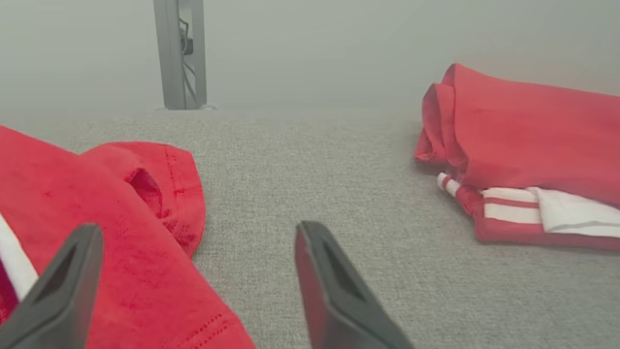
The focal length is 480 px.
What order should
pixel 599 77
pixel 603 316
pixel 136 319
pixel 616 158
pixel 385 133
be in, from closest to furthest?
pixel 136 319 → pixel 603 316 → pixel 616 158 → pixel 385 133 → pixel 599 77

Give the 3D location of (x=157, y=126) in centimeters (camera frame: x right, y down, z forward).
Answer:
(-13.1, -4.3, 40.3)

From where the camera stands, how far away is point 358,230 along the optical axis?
28.4 centimetres

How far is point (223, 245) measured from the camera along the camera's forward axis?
0.258 m

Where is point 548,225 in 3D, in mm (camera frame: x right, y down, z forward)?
(120, 27, 281)

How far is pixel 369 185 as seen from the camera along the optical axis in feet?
1.083

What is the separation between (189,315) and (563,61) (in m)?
0.776

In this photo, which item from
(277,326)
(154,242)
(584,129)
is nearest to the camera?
(154,242)

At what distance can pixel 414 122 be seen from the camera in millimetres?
441

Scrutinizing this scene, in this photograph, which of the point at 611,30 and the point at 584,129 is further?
the point at 611,30

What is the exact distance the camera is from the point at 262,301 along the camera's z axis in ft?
0.744

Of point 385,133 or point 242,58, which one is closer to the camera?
point 385,133

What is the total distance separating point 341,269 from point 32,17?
29.76 inches

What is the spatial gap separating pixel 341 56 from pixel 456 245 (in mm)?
532

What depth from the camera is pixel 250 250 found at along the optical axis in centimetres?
25.7

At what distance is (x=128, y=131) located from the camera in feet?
1.269

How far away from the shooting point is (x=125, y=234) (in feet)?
0.614

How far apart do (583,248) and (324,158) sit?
159 millimetres

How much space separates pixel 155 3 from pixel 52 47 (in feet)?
0.591

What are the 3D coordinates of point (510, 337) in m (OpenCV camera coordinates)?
(0.085, 0.071, 0.229)

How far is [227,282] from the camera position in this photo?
0.767ft

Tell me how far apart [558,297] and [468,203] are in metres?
0.069

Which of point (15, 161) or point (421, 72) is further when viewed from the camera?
point (421, 72)
